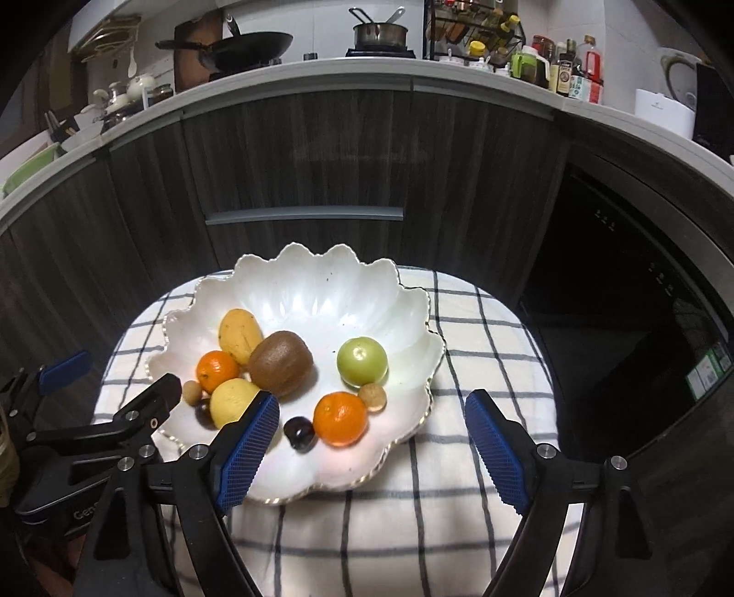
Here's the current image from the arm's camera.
**Question:** How wide should I open the fingers to get around the green fruit @ (360, 359)?
[a] 1.8 inches
[b] 2.7 inches
[c] 1.2 inches
[d] 4.0 inches
**Answer:** a

**Question:** What is the true 3D distance from the white scalloped bowl @ (330, 297) to the white black-checked cloth @ (429, 529)?
[a] 16.1 inches
[b] 10.9 inches
**Answer:** b

**Question:** Compute the depth of the green fruit @ (360, 359) in camera coordinates.
[a] 5.8 inches
[b] 9.8 inches
**Answer:** b

**Question:** what is distance of the white black-checked cloth @ (429, 529) to the camera
[a] 29.5 inches
[b] 14.5 inches
[c] 3.5 inches
[d] 7.1 inches
**Answer:** d

